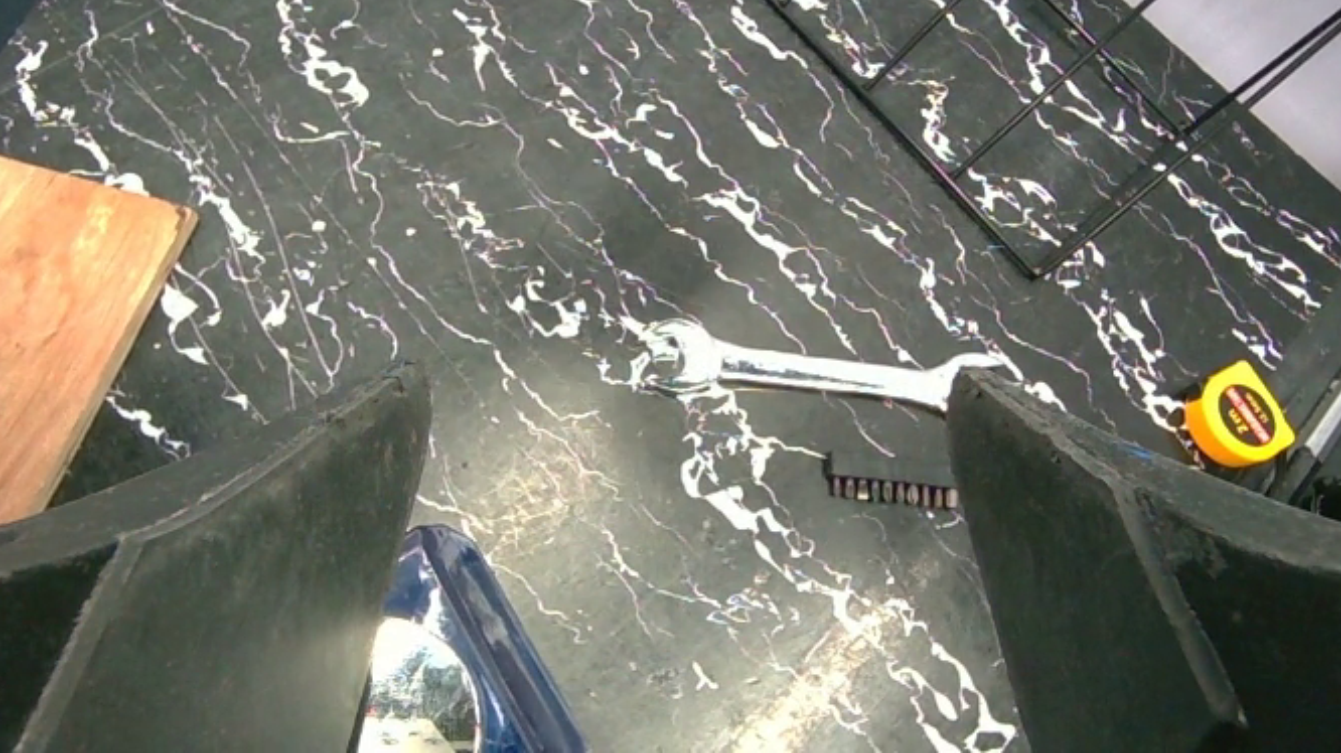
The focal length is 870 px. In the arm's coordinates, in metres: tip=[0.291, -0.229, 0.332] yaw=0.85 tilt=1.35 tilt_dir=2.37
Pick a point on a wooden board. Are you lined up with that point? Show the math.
Wooden board: at (19, 258)
Spot straight below the gripper: (550, 597)
Gap right in the image ≈ -0.275 m
Gap up in the image ≈ 0.148 m
Image right, in the arm's axes = (cos(yaw), sin(yaw)) = (cos(0.85), sin(0.85)) = (0.660, 0.751)
Image up, in the arm's axes = (-sin(yaw), cos(yaw)) = (-0.751, 0.660)
Move = gap right × image right + gap up × image up = -0.275 × (0.660, 0.751) + 0.148 × (-0.751, 0.660) = (-0.293, -0.109) m
Goal = tip + move = (0.291, -0.229) + (-0.293, -0.109) = (-0.002, -0.338) m
Distance to move = √((-0.293)² + (-0.109)²) = 0.313 m
Lined up (within 0.02 m)? 0.313 ≥ 0.02, so no
